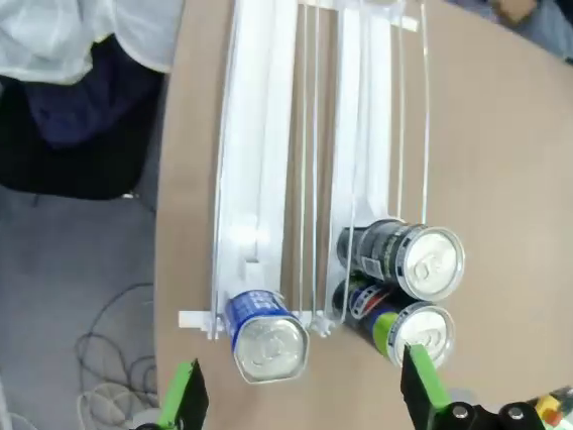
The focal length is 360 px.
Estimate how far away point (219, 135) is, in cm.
34.3
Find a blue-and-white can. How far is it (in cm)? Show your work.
Location: (266, 339)
Endpoints: (231, 344), (301, 326)
Span in the image = √((301 − 231)² + (344 − 326)²) = 72 px
Actual span ≈ 4.7 cm
Distance = focal length × actual span ÷ span in the image = 360 × 4.7 ÷ 72 = 23.5 cm
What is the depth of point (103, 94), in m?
0.71
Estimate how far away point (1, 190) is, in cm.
106.4
